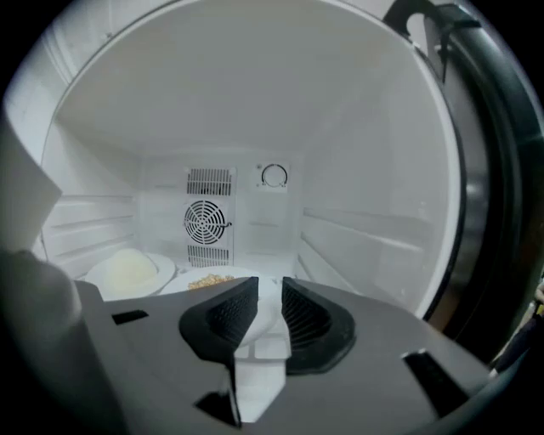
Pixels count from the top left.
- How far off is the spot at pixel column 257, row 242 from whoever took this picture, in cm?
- Approximately 23.3cm
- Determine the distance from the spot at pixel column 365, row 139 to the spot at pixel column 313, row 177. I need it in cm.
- Approximately 9.7cm
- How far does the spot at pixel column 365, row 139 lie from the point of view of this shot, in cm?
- Approximately 6.7cm
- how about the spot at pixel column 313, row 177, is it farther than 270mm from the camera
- No
